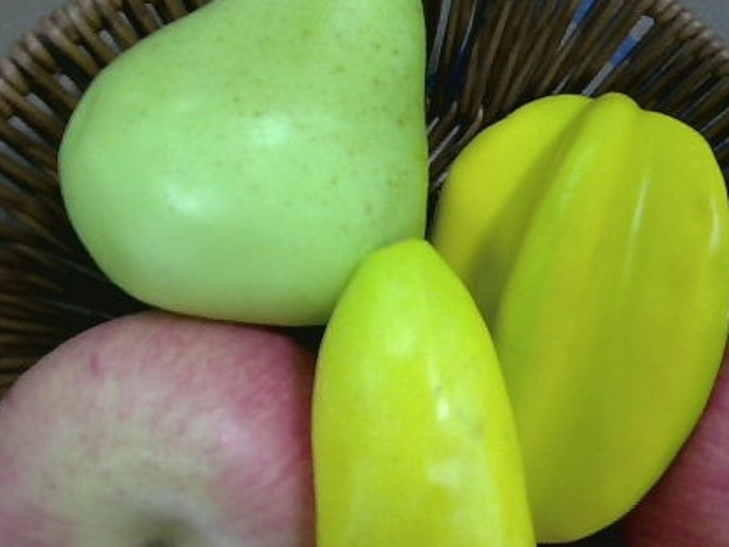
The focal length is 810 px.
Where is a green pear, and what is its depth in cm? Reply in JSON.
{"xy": [245, 154], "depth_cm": 14.6}
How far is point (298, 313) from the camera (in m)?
0.156
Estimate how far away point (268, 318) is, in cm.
15.7
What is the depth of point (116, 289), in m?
0.210
